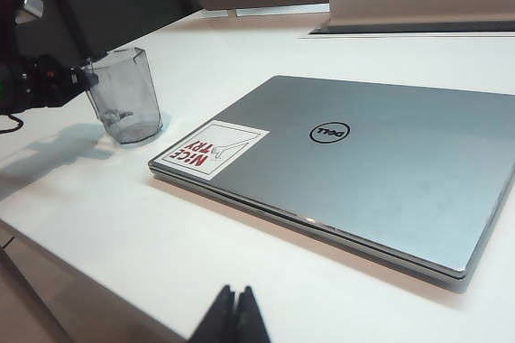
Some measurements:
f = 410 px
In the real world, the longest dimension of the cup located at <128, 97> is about 0.115 m.
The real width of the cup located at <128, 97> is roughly 0.077 m.
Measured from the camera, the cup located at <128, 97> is 0.492 m away.
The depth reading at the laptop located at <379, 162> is 0.345 m.
